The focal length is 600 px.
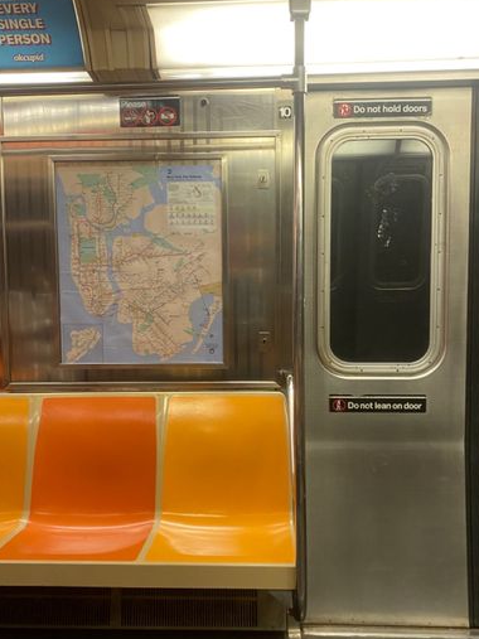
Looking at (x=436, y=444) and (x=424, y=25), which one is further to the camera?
(x=436, y=444)

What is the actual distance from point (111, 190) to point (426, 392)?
189 centimetres

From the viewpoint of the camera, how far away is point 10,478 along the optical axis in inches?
114

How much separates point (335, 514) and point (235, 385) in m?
0.84

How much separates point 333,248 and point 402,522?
4.70 feet

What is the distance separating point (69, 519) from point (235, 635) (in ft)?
3.23

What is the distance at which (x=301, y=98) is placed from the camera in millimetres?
2273

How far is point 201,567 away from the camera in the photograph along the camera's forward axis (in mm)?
2239

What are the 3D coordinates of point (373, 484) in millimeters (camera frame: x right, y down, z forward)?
(684, 841, 3095)

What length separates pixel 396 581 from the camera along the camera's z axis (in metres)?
3.08

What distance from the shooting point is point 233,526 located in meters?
2.75

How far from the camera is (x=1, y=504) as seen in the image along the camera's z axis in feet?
9.45

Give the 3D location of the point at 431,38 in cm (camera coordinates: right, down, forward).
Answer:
(86, -125, 271)

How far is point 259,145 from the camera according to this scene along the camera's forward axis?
2974 millimetres

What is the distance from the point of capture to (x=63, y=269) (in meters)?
3.07

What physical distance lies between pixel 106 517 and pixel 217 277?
1273mm

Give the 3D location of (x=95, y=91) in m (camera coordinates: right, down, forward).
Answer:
(-0.70, -1.11, 2.94)

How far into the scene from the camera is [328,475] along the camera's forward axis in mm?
3105

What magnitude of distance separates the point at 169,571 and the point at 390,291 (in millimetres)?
1689

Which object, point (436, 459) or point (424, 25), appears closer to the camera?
point (424, 25)
